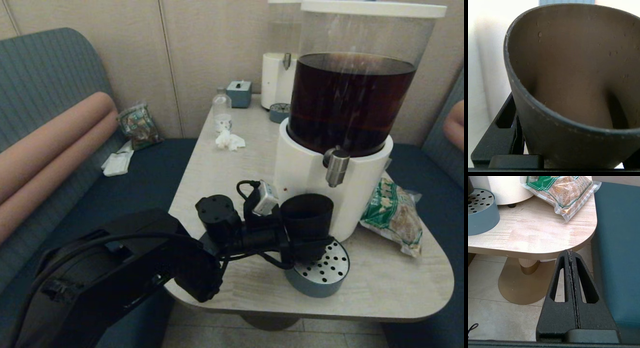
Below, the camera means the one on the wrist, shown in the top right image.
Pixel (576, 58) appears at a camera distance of 12 cm.
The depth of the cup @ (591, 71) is 12 cm.
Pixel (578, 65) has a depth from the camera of 12 cm.
